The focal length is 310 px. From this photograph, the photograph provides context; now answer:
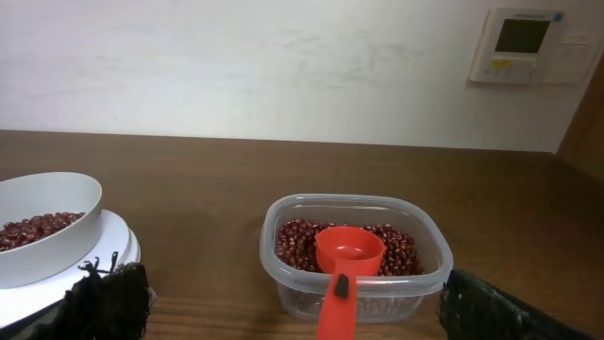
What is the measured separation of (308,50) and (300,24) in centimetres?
4.5

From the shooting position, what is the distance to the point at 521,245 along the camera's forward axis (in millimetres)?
382

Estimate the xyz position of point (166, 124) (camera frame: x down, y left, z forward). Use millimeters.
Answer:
(-90, 265, 609)

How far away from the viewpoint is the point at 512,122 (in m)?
0.619

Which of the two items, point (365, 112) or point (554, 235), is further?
point (365, 112)

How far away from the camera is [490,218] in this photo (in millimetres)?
428

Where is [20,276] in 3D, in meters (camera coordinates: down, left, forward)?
(0.080, 0.208, 0.227)

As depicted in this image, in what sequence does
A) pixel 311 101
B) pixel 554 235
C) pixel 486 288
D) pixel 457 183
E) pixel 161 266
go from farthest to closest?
pixel 311 101, pixel 457 183, pixel 554 235, pixel 161 266, pixel 486 288

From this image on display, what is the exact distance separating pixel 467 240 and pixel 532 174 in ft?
0.945

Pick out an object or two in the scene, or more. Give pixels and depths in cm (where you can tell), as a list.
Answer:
- clear plastic tub (387,301)
- small white control panel (521,42): 54.0 cm

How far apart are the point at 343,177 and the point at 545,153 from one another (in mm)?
473

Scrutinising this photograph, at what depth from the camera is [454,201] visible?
1.518ft

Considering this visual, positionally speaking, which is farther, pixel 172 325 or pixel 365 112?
pixel 365 112

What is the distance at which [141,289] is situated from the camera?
0.089 metres

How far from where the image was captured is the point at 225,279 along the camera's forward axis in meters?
0.312

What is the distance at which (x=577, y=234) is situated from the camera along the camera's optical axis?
0.406 m

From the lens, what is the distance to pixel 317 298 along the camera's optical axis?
0.250m

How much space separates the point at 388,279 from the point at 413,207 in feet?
0.345
